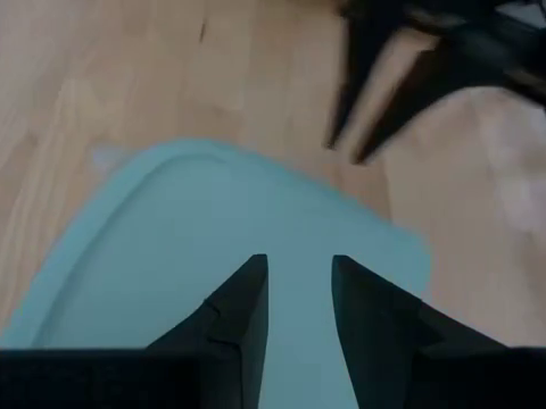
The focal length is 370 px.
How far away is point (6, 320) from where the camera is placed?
0.604 ft

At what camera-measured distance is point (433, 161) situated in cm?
34.7

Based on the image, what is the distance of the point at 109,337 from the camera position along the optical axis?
0.194m

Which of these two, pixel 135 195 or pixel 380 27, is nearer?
pixel 380 27

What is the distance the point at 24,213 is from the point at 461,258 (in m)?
0.316

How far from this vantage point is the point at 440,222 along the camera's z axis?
0.314 metres

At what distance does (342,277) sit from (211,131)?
21.2cm

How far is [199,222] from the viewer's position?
0.239 m

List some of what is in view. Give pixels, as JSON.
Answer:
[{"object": "light-blue square plastic lid", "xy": [233, 261]}]

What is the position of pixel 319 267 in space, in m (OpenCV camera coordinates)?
(0.031, 0.043, 0.253)

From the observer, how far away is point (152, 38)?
30.2 centimetres

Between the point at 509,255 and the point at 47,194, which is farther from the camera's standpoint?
the point at 509,255

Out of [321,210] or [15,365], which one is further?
[321,210]

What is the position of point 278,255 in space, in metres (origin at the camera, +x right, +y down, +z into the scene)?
(0.003, 0.034, 0.247)

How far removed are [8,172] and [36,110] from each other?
0.160 feet

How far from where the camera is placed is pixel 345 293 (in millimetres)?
91

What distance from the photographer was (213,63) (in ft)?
1.021

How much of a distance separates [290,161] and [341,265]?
200mm
